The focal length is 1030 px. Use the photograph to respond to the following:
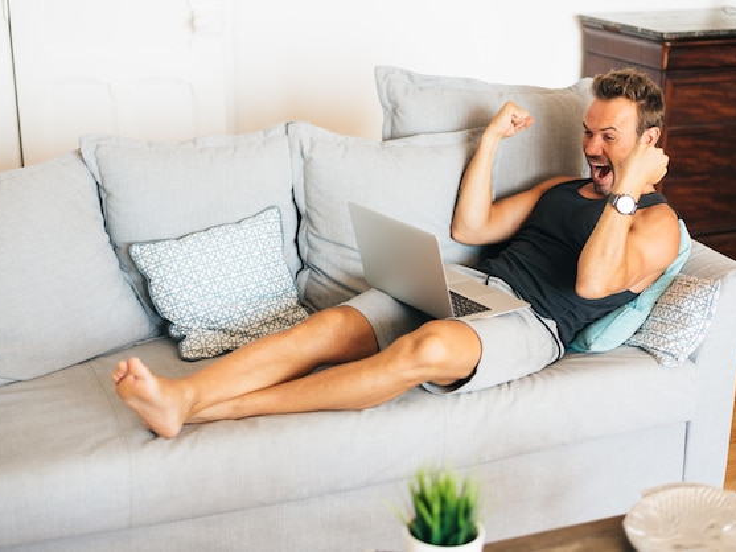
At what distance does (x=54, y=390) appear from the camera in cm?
228

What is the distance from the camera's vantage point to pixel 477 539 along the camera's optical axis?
145 cm

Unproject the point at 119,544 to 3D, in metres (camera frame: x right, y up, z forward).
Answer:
(-0.50, -0.54, 2.05)

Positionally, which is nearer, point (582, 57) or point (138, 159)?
point (138, 159)

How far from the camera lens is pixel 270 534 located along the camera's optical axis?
7.07 feet

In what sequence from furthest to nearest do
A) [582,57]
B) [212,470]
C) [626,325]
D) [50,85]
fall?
[582,57] > [50,85] > [626,325] > [212,470]

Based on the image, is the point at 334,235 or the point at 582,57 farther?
the point at 582,57

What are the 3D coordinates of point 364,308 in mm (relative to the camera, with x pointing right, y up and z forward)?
(-9, -77, 2430)

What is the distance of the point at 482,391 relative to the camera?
7.47 ft

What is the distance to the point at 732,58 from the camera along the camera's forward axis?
3.80 m

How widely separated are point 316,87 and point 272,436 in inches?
79.0

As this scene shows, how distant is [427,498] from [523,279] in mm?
1163

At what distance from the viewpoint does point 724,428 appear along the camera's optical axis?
2504 mm

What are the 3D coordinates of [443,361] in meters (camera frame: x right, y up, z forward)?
(0.16, -0.18, 2.19)

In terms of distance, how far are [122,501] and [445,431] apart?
686mm

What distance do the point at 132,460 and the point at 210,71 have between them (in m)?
1.98

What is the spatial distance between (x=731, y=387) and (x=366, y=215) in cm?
98

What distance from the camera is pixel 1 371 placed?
2299mm

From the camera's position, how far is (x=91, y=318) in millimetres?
2411

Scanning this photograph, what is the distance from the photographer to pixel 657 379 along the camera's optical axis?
2.36 m

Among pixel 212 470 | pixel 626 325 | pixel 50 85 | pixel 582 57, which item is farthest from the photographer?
pixel 582 57

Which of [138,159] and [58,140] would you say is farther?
[58,140]

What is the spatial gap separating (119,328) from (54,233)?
0.27 meters
